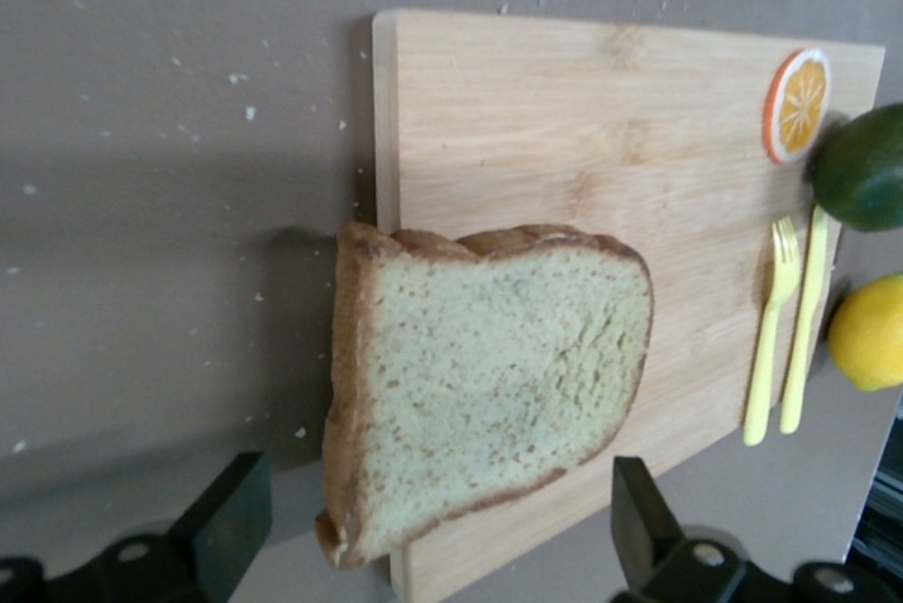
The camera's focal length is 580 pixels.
(1) What forward distance along the approach axis separates the fingertips from the bamboo cutting board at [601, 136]?
A: 8 centimetres
B: 5 centimetres
Solution: A
(2) How should I move, left or right, to get my gripper in line with the bamboo cutting board?
A: left
B: right
Solution: B
(3) Should the TCP slide left or right to align with the brown wholemeal bread slice?
A: right
B: left
Solution: A
(4) How far up or down in the gripper frame must the TCP shift to be aligned with the bamboo cutting board?
A: 10 centimetres up
B: 10 centimetres down
Solution: A
(5) Estimate the camera's range to the brown wholemeal bread slice.
A: 8 centimetres
B: 21 centimetres
C: 32 centimetres
D: 13 centimetres
Solution: B
